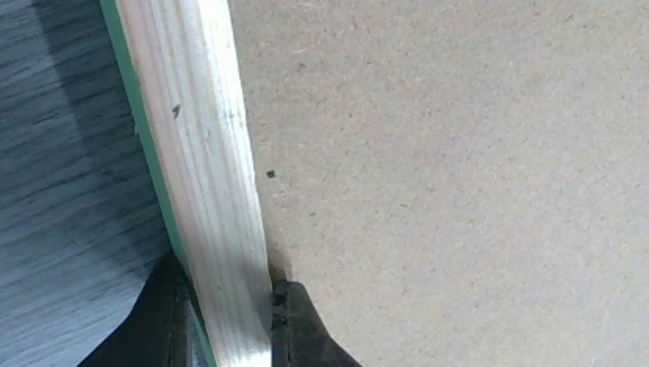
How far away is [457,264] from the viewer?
0.614 ft

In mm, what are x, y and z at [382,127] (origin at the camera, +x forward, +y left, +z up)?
(142, -12, 12)

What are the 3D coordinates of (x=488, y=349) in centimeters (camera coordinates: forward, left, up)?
(22.7, -5.4, -5.5)

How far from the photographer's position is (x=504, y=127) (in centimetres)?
15.9

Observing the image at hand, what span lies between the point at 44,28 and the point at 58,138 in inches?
0.81

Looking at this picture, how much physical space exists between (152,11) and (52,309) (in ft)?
0.23

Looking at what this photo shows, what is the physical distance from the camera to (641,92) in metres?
0.17

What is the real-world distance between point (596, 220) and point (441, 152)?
0.07 metres

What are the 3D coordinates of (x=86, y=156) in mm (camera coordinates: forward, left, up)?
(119, 43, 5)

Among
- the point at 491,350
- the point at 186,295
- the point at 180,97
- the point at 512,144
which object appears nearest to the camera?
the point at 180,97

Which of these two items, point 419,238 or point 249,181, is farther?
point 419,238

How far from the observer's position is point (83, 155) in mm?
118

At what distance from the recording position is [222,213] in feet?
0.42

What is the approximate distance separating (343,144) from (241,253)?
1.21 inches

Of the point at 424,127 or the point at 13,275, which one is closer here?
the point at 13,275

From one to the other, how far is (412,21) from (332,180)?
3.7 cm

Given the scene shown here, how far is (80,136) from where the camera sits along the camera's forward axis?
0.378 feet

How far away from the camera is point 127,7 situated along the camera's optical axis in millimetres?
98

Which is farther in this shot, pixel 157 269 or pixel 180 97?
pixel 157 269

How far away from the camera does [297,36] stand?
0.391ft

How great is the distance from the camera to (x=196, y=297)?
0.12 meters

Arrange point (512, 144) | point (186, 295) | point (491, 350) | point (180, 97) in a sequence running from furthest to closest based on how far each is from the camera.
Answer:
point (491, 350)
point (512, 144)
point (186, 295)
point (180, 97)
